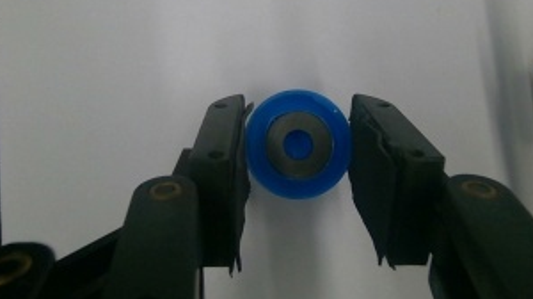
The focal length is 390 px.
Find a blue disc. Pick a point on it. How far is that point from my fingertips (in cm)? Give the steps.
Where the fingertips would meet: at (294, 123), depth ≈ 11.2 cm
Blue disc: at (297, 127), depth ≈ 8.7 cm
Ahead = object depth − fingertip depth = 8.7 − 11.2 = -2.5 cm
Right of the fingertips ≈ -0.1 cm
Down from the fingertips ≈ -0.1 cm
Distance = √(ahead² + right² + down²) = √((-2.5)² + (-0.1)² + (-0.1)²) = 2.5 cm
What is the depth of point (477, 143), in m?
0.121
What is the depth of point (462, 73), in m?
0.123
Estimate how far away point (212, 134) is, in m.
0.079
